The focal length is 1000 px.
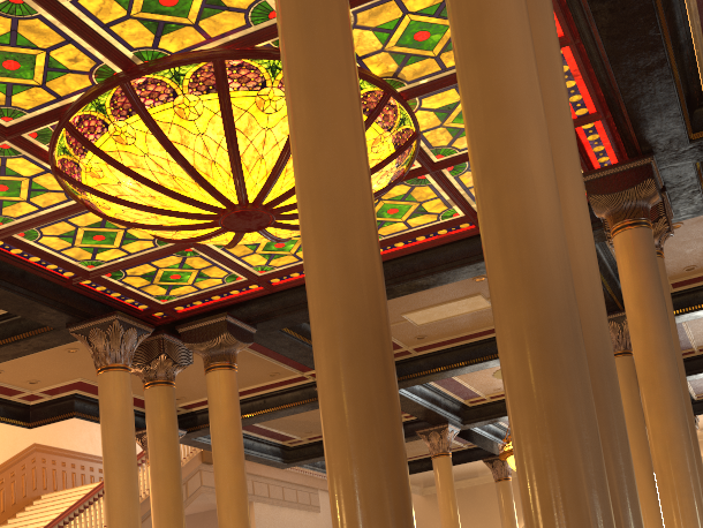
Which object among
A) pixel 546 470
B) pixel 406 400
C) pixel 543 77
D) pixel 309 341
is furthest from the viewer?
pixel 406 400

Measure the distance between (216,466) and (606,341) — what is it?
6.94 metres

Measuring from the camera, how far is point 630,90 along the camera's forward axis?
25.8 feet

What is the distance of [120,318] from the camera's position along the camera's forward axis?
10.8 metres

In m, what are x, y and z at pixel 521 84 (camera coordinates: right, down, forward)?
(0.70, -0.74, 4.34)

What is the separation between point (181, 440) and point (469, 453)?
25.0ft

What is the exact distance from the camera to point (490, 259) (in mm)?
4160

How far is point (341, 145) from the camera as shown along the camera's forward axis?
15.2 feet

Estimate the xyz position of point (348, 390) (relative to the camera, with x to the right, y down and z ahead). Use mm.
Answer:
(-7, 528, 4190)

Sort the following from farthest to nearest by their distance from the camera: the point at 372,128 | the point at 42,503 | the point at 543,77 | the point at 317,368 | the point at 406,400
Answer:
the point at 42,503 > the point at 406,400 > the point at 372,128 > the point at 543,77 > the point at 317,368

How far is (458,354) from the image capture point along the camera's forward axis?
14483 millimetres

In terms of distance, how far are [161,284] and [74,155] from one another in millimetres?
3187

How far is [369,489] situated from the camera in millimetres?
4021

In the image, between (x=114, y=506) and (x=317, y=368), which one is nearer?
(x=317, y=368)

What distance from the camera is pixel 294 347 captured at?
41.5 ft

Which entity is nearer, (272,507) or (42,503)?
(42,503)

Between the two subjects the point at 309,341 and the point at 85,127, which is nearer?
the point at 85,127

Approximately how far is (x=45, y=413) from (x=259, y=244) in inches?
233

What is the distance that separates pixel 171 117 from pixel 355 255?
3461 millimetres

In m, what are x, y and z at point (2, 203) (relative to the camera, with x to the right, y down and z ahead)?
(-2.98, -0.48, 8.98)

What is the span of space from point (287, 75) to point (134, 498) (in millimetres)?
6695

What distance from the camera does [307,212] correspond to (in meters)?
4.56

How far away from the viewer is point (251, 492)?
21778 millimetres
